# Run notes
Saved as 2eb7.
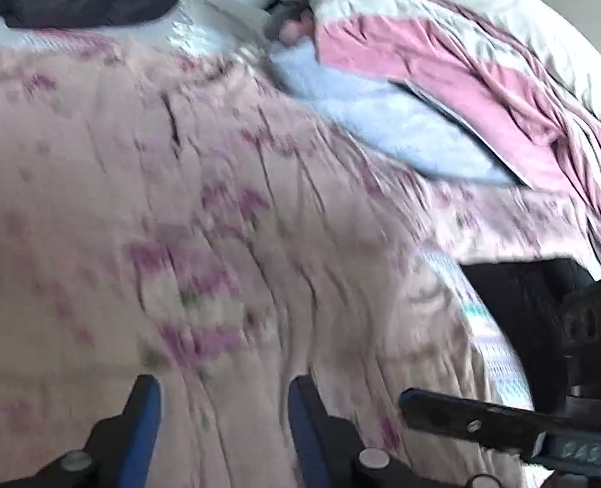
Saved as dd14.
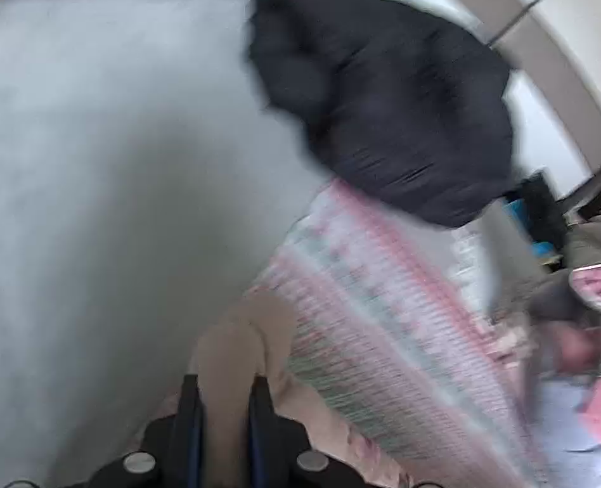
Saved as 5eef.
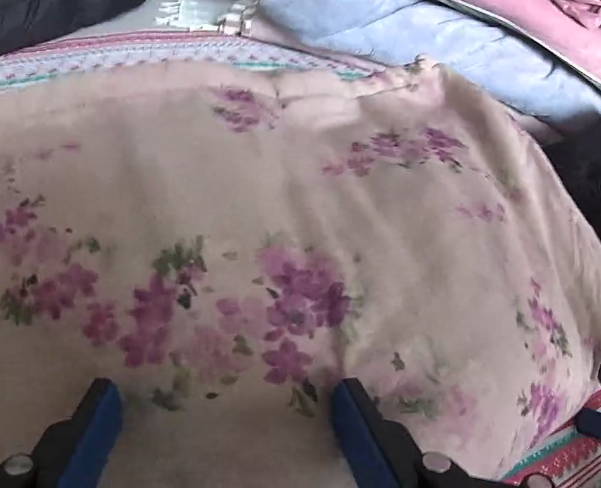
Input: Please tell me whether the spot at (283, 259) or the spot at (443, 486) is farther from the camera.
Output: The spot at (283, 259)
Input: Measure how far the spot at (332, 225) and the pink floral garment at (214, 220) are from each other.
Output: 51 millimetres
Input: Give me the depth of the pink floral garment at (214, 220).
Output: 154 millimetres
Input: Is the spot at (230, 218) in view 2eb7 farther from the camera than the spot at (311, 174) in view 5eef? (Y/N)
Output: Y
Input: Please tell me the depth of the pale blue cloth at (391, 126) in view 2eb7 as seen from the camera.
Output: 603 millimetres
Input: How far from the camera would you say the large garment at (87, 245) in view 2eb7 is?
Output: 210 millimetres
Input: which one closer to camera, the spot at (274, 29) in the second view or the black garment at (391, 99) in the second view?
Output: The black garment at (391, 99) in the second view
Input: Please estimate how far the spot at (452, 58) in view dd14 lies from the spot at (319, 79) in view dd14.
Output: 192 millimetres
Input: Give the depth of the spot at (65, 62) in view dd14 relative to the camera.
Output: 266 millimetres
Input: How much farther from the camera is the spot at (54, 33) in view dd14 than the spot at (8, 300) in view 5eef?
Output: 164 millimetres
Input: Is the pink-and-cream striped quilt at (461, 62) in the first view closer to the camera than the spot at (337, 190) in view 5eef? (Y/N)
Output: N
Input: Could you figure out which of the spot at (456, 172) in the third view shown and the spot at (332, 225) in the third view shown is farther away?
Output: The spot at (456, 172) in the third view shown
